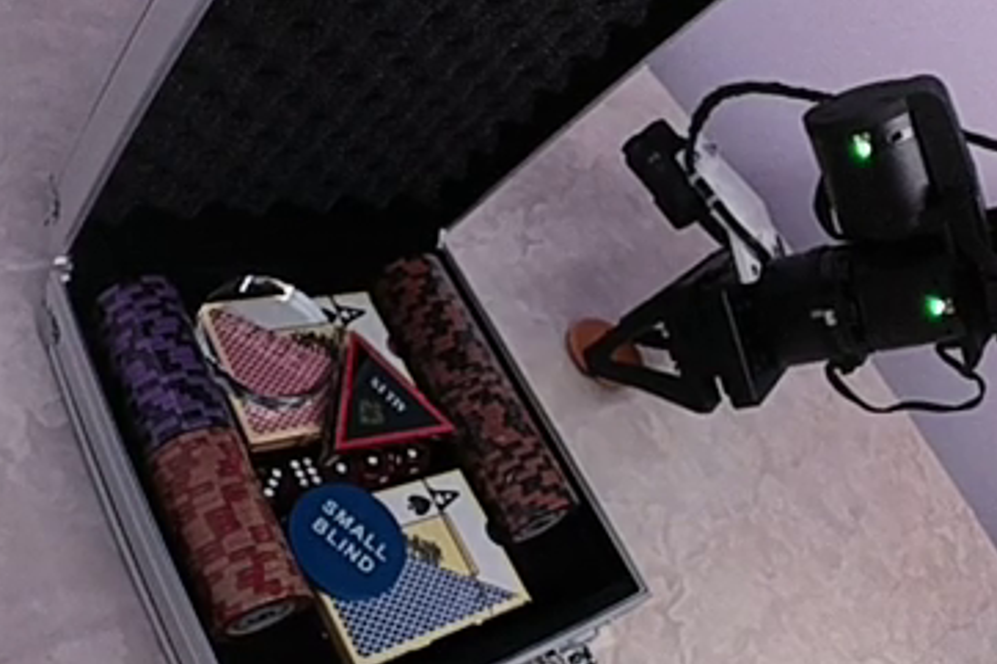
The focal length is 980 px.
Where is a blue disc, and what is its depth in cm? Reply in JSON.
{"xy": [348, 541], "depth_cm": 36.0}
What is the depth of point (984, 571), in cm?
68.0
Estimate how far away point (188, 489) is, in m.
0.324
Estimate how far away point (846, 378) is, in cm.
72.0
